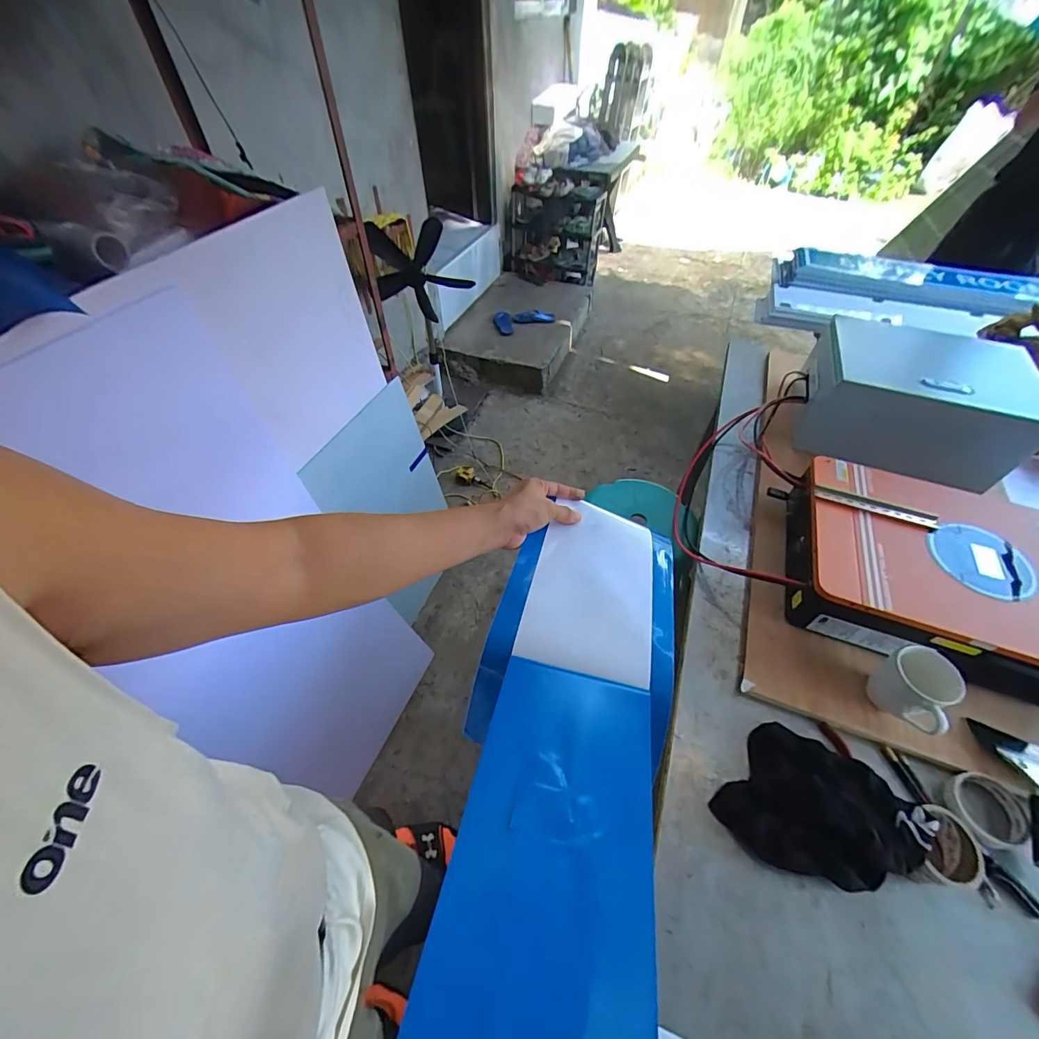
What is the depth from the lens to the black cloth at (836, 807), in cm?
58.4
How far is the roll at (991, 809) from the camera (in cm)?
61.7
